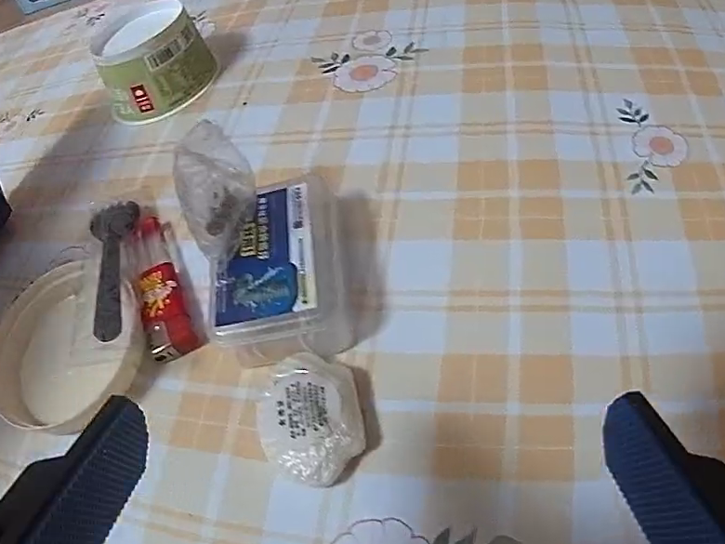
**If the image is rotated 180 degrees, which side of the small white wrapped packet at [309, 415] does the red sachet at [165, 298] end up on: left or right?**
right

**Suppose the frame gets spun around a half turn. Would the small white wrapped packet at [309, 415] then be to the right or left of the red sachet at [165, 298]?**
left

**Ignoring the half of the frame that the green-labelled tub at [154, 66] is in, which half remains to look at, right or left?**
right

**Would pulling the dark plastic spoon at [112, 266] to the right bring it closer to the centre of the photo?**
yes

